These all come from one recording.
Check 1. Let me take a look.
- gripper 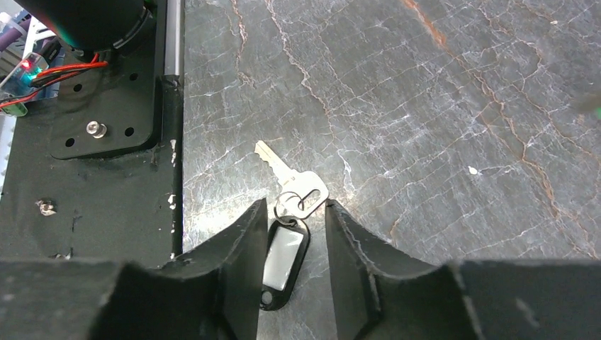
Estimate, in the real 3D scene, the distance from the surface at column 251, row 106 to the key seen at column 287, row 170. ~4.9 centimeters
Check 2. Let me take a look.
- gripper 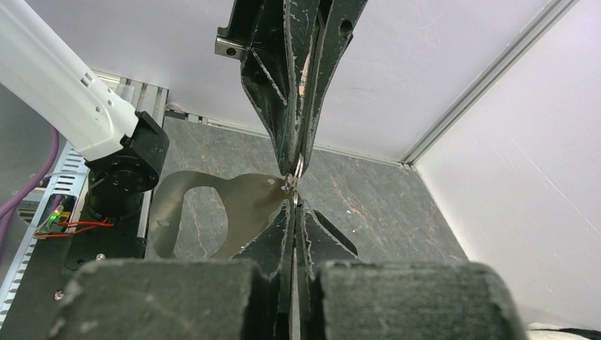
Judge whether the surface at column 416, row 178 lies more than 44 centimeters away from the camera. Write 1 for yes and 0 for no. 1
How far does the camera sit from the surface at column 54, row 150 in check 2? ~38.2 centimeters
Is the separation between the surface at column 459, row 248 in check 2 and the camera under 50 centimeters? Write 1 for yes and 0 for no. 0
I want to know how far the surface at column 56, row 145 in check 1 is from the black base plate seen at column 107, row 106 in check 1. ~3.9 centimeters
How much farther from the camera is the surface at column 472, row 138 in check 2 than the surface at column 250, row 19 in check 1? 59.2 centimeters
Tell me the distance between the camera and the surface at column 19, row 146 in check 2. ~42.6 centimeters
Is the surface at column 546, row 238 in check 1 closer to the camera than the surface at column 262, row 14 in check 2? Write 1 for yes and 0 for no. 1
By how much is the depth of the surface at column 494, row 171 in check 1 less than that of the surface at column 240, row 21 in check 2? 2.9 centimeters
